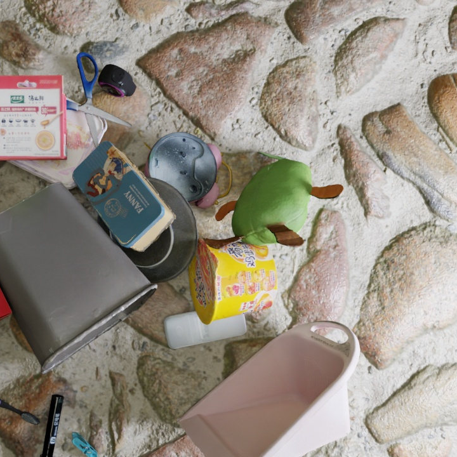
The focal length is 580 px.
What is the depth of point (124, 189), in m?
0.86
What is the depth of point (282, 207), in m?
0.88
